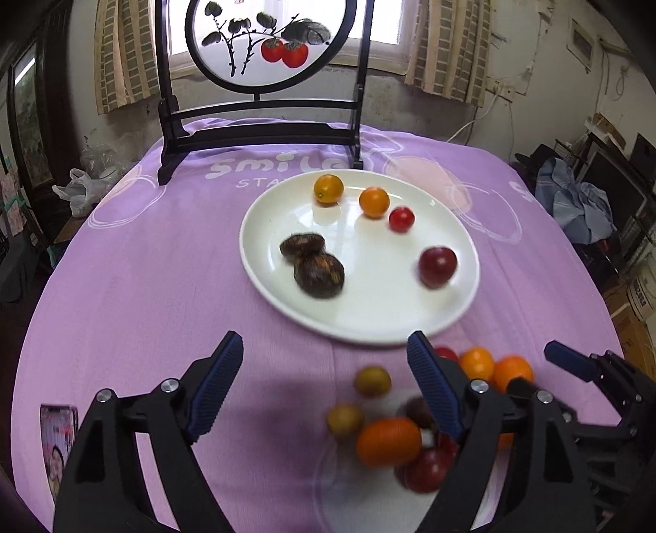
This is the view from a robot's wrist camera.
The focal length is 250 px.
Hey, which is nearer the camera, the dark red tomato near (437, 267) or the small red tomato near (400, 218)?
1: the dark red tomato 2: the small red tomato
1
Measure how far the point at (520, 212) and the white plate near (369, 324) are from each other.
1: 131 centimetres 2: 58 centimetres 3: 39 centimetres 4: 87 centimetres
3
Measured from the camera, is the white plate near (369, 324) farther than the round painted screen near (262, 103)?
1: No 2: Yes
1
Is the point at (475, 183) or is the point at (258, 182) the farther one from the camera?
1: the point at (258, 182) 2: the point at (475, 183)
2
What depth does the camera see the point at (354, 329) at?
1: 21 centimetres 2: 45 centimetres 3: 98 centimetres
1
